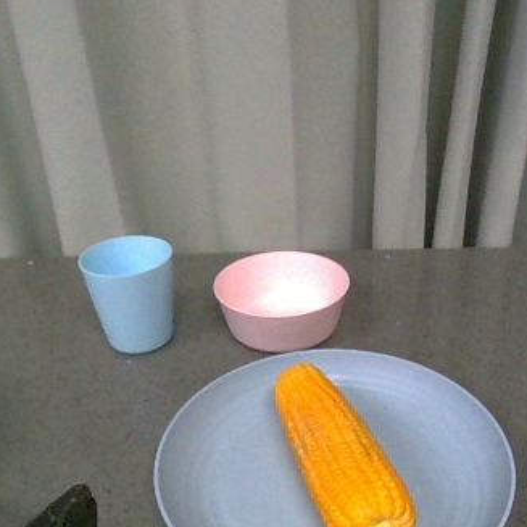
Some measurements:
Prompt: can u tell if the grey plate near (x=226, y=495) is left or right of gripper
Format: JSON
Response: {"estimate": "left"}

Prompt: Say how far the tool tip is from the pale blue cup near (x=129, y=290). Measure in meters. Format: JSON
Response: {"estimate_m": 0.440}

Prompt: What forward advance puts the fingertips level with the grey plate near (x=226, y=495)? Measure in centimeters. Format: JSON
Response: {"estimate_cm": 23.0}

